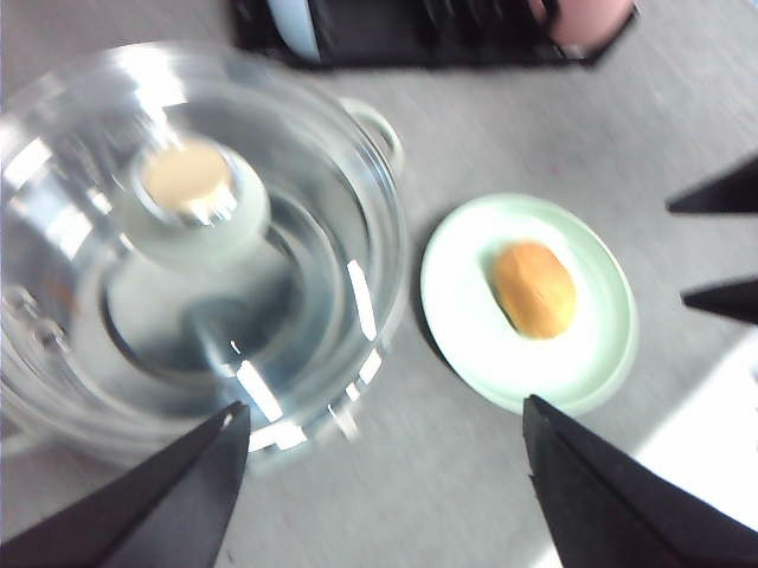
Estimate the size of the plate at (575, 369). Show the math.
True size ≈ 21.5 cm
Opposite edges: (444, 221), (614, 391)
Apparent size = √((614 − 444)² + (391 − 221)²) = 240 px
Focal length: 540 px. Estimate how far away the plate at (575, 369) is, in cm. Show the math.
Depth = focal length × true size ÷ apparent size = 540 × 21.5 ÷ 240 = 48.4 cm
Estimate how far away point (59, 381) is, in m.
0.281
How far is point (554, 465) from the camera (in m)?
0.106
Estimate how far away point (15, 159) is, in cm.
29.8
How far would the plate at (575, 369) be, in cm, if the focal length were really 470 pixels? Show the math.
Depth = focal length × true size ÷ apparent size = 470 × 21.5 ÷ 240 = 42.1 cm
